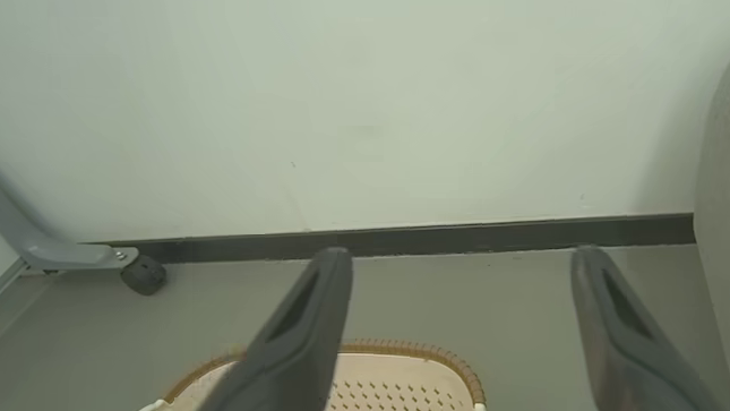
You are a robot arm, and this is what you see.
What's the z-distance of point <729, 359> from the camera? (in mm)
371 mm
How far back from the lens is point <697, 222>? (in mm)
487 mm
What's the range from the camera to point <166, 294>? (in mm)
903 mm
